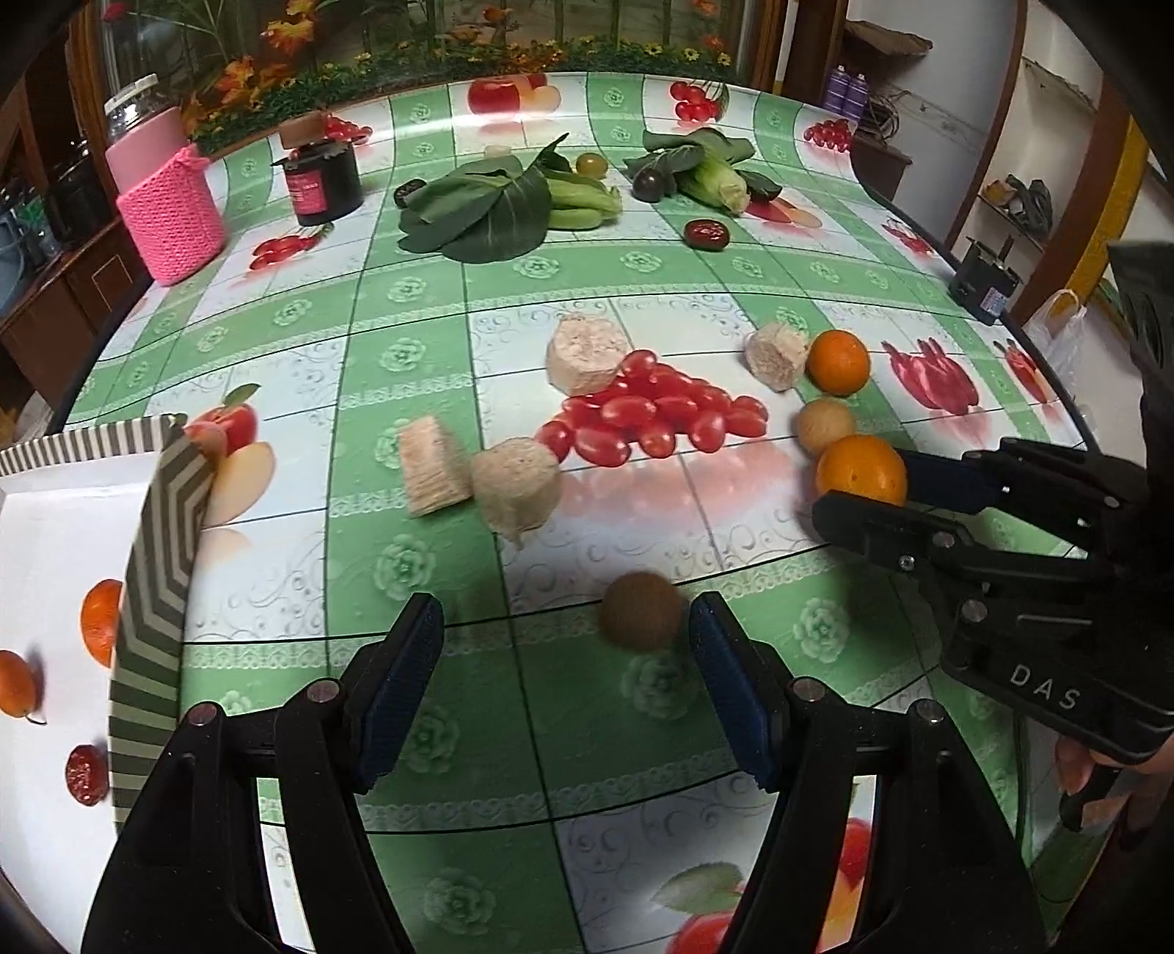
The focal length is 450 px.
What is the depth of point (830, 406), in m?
0.15
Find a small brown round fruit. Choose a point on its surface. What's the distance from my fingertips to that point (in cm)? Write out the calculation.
Where the fingertips would meet: pixel (564, 599), depth ≈ 13.1 cm
Small brown round fruit: pixel (642, 607), depth ≈ 12.1 cm
Ahead = object depth - fingertip depth = 12.1 - 13.1 = -1.0 cm
Right of the fingertips ≈ 2.2 cm
Down from the fingertips ≈ 0.0 cm
Straight-line distance = √(ahead² + right² + down²) = √((-1.0)² + 2.2² + 0.0²) = 2.4 cm
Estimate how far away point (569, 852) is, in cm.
9.0
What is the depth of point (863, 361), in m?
0.17
